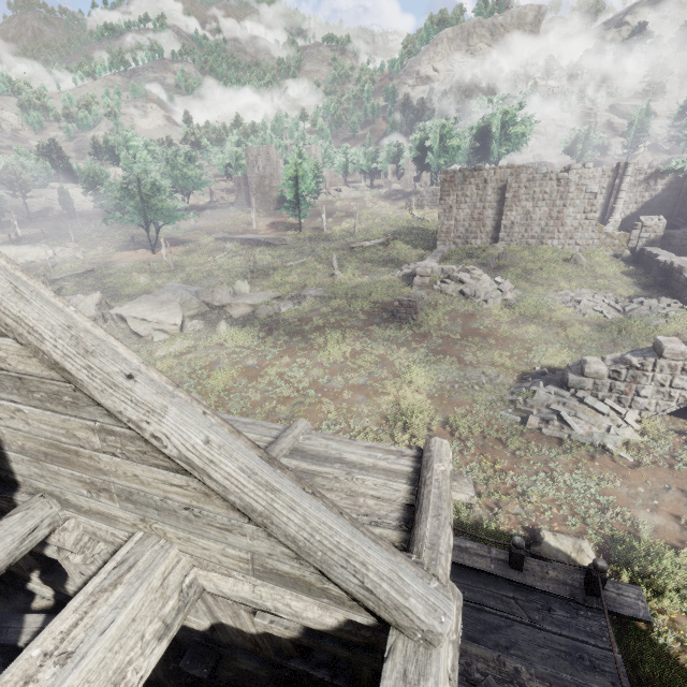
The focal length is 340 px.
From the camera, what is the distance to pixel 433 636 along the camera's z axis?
2402 millimetres

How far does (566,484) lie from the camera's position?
9.48 metres

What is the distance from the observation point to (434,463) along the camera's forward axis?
14.5ft

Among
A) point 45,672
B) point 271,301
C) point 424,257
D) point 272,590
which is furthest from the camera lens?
point 424,257

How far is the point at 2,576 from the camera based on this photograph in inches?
231

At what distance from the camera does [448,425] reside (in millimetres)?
11656

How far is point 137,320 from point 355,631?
2290cm

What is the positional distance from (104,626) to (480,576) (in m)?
5.60

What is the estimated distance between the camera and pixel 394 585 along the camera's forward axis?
2.43 meters

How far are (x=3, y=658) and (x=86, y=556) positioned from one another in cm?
299

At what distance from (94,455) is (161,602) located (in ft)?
4.85

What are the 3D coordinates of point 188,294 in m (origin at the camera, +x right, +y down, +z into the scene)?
(-10.55, -3.32, 23.36)

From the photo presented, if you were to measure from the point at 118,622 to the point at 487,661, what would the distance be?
5.00 metres

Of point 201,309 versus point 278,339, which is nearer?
point 278,339

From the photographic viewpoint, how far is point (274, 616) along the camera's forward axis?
11.7 ft

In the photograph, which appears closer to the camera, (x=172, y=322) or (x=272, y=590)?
(x=272, y=590)

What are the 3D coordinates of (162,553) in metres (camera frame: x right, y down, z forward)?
(-1.69, 1.96, 3.21)

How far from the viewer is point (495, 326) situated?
56.3ft

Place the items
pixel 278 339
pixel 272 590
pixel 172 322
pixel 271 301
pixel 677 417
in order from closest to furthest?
1. pixel 272 590
2. pixel 677 417
3. pixel 278 339
4. pixel 172 322
5. pixel 271 301

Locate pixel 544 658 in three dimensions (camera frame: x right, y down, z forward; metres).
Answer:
(2.89, 4.53, 4.93)

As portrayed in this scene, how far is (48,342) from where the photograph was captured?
2445 mm

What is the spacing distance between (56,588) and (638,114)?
10960cm

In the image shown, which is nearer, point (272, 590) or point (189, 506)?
point (189, 506)
